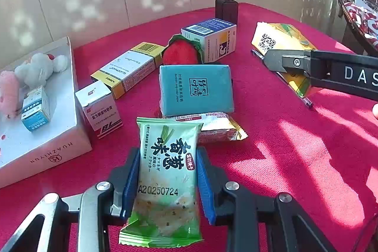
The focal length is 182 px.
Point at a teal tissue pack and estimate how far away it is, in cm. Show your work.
Location: (196, 90)
Edge pixels: (195, 64), (197, 113)
Size in pixels = √((197 − 195)² + (113 − 64)²) = 49 px
Physical size ≈ 4.9 cm
Depth = focal length × physical size ÷ size in pixels = 182 × 4.9 ÷ 49 = 18.2 cm
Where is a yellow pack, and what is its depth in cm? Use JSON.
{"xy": [278, 40], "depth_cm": 12.3}
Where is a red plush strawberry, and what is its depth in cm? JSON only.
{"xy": [180, 52], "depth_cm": 22.6}
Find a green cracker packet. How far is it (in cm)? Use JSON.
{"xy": [166, 203], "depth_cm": 9.7}
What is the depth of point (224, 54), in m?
0.285
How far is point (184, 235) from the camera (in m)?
0.088
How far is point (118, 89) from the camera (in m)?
0.228
